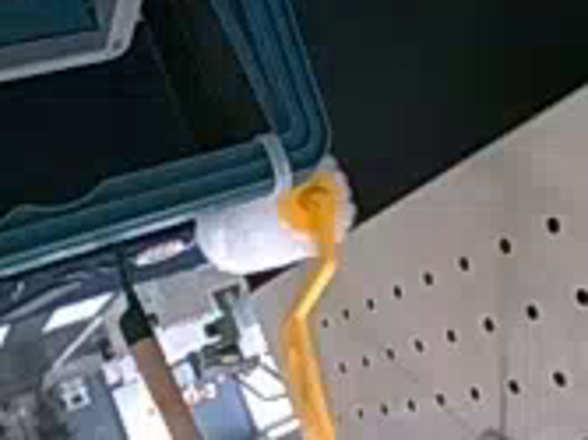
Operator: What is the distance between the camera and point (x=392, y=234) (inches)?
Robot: 14.6 in
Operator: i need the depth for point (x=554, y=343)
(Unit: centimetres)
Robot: 29.3 cm
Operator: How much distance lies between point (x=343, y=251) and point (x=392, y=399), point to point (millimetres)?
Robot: 85 mm
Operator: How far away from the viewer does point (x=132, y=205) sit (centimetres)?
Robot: 19.0 cm
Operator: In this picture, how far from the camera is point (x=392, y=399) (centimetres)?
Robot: 41.0 cm
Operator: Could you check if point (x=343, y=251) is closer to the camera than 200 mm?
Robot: no
